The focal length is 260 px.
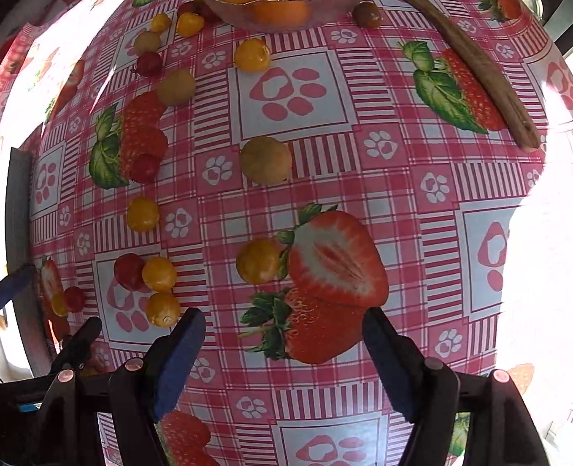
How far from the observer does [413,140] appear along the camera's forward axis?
13.7 cm

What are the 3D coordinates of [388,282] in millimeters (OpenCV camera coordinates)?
(56, 26, 134)

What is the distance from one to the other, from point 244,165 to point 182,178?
0.163 ft

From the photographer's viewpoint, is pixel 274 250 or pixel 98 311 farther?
pixel 98 311

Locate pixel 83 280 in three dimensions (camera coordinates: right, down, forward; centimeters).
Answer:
(-16.4, 3.7, 16.1)

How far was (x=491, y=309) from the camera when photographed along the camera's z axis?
12.3 centimetres

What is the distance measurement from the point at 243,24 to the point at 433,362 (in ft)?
0.686

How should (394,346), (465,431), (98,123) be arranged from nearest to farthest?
(394,346) → (465,431) → (98,123)

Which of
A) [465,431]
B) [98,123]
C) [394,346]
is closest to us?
[394,346]

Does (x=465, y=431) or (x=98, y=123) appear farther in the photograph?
(x=98, y=123)

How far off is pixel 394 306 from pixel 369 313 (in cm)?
4.5

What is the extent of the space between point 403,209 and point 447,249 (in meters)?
0.036

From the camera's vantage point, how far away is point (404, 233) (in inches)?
5.29

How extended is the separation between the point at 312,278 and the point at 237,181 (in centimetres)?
7.0

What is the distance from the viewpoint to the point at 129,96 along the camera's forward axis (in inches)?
6.60

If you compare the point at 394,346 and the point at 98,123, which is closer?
the point at 394,346

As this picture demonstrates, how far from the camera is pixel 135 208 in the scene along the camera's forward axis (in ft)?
0.456

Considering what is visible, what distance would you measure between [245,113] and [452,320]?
180 millimetres

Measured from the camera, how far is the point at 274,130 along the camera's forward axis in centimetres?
14.9

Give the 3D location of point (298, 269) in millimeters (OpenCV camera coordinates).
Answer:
(7, 20, 140)

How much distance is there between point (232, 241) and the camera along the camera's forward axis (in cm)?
14.7

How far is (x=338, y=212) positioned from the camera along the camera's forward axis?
139 millimetres

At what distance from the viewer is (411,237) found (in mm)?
134
